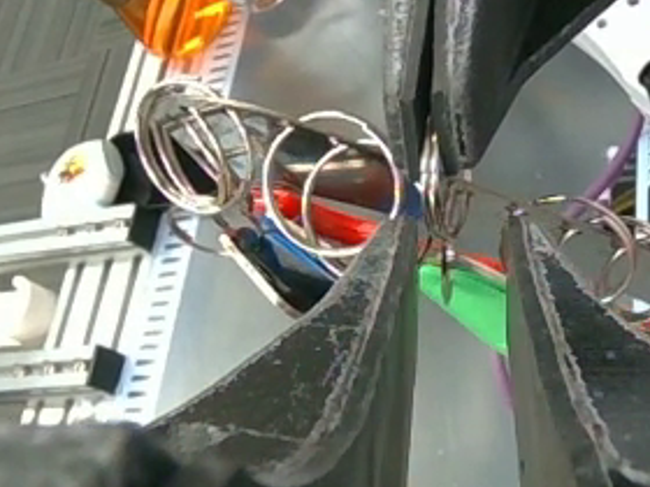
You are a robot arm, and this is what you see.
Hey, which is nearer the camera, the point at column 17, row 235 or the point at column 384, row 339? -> The point at column 384, row 339.
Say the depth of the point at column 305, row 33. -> About 790 millimetres.
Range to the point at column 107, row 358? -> About 739 millimetres.
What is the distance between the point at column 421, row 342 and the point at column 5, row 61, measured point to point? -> About 2195 millimetres.
